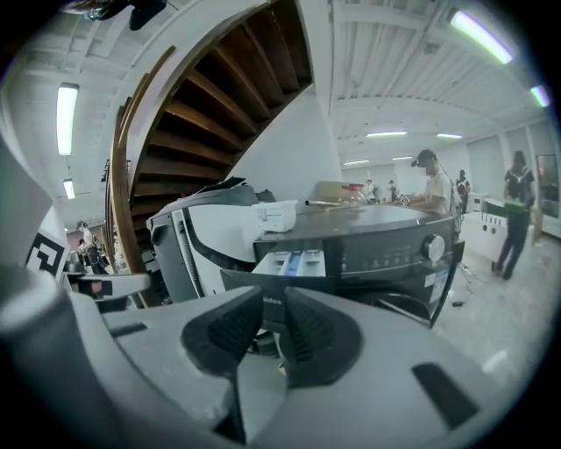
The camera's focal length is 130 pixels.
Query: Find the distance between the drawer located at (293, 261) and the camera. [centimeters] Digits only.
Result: 32.9
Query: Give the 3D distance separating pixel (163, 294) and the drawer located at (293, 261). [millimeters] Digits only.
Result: 1768
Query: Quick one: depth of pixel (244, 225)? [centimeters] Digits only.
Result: 59.8
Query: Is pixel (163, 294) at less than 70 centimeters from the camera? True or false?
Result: False.
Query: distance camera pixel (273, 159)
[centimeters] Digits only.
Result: 164.9
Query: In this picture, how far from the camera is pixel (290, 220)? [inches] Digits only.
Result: 16.5
